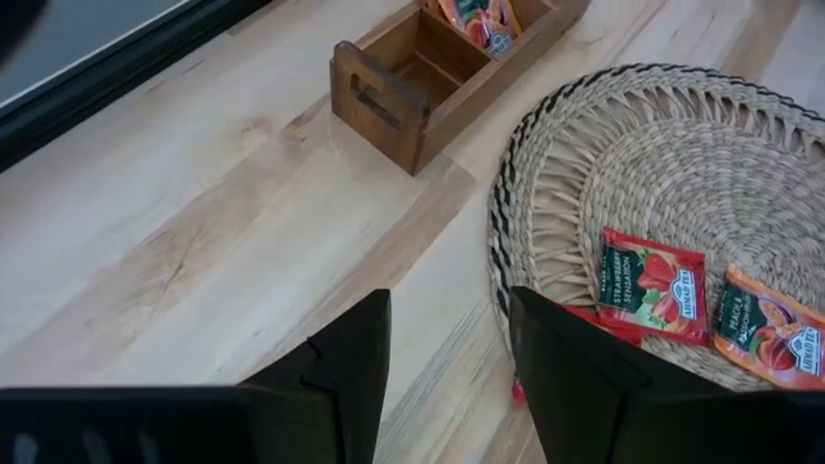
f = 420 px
Which way, up or down in the wrist camera picture, should the jaws move so they point straight at the brown wooden compartment tray at (405, 120)? up
Exercise: find the lateral displacement from the fingertips to the brown wooden compartment tray at (405, 120). (in centimeters) 1.6 cm left
With 10 cm more along my pointing direction, would I still be short of the brown wooden compartment tray at (405, 120)? True or false? true
